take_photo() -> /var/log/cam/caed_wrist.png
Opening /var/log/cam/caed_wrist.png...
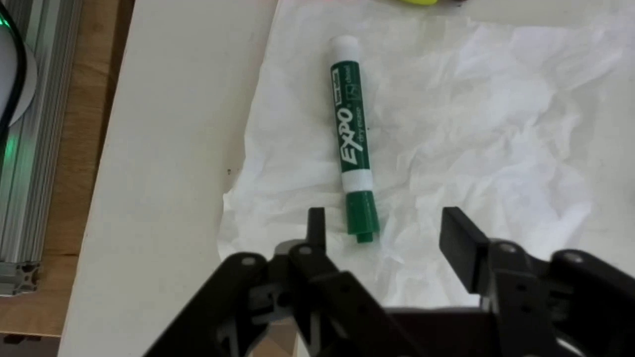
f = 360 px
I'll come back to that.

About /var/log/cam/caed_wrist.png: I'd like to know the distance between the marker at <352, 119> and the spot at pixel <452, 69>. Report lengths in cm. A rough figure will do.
approximately 7 centimetres
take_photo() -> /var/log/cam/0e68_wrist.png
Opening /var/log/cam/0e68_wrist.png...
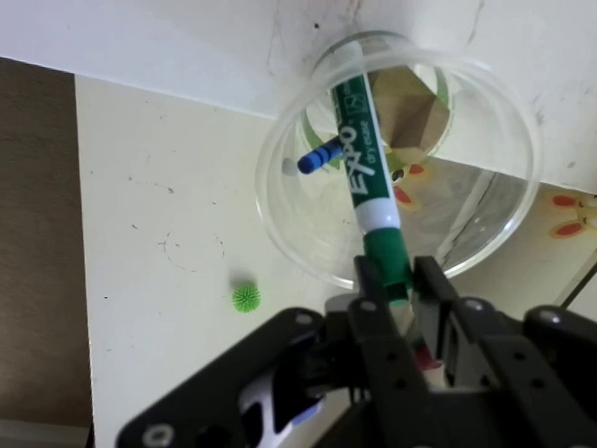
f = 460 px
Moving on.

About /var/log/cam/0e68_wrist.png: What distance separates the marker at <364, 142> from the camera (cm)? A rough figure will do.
approximately 19 centimetres
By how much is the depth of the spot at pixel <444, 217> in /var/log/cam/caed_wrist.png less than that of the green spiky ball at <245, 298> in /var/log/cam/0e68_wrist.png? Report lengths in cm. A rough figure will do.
46 centimetres
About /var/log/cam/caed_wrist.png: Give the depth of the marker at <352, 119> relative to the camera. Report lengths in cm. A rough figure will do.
approximately 20 centimetres
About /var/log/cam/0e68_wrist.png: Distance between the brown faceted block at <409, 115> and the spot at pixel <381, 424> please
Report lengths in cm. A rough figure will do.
approximately 16 centimetres
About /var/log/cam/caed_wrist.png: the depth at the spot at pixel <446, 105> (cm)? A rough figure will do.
approximately 21 centimetres
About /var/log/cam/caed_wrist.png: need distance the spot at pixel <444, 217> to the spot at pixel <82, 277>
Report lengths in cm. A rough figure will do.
approximately 21 centimetres
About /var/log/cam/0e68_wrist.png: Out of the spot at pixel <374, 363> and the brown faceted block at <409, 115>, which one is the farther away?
the brown faceted block at <409, 115>
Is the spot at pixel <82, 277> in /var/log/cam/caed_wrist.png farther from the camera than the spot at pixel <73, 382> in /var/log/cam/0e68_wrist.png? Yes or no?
no
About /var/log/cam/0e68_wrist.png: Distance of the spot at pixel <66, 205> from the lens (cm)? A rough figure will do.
approximately 162 centimetres
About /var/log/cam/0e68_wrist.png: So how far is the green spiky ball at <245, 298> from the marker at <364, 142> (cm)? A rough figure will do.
approximately 46 centimetres
